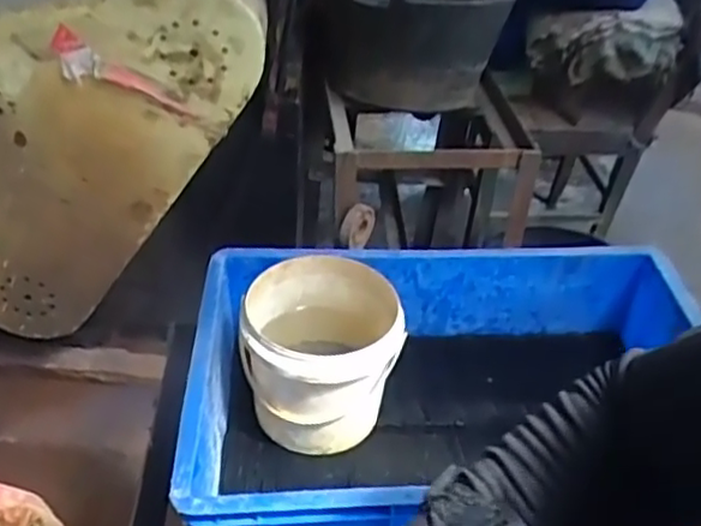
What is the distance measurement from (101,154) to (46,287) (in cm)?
36.3

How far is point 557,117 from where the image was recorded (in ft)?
6.626

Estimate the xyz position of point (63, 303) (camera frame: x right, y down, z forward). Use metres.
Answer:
(-0.582, 0.081, 1.479)

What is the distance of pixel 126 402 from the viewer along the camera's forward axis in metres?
1.684

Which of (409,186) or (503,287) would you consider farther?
(409,186)

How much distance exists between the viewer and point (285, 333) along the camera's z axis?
81.3 centimetres

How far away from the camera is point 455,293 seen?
87.8 centimetres

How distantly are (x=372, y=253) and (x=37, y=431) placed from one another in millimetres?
1192

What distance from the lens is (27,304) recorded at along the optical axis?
1.469 metres

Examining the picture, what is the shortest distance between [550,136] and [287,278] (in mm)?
1396

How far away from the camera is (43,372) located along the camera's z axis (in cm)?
165.5

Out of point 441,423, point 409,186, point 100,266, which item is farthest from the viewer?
point 409,186

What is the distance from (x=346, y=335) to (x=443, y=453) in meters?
0.167

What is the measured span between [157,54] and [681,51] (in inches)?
55.76

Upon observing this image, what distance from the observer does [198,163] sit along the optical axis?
1.266 metres

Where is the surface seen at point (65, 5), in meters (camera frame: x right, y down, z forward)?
(-0.421, -0.380, 1.080)

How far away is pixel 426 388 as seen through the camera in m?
0.862

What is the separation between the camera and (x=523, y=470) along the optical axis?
355 millimetres

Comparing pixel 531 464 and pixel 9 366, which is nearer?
pixel 531 464

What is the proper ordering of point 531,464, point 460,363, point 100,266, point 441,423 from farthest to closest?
point 100,266 > point 460,363 > point 441,423 > point 531,464

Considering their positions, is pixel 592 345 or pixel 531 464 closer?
pixel 531 464

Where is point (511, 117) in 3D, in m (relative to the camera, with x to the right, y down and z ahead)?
(0.436, -0.394, 1.990)

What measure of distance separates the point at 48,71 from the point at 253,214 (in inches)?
19.10
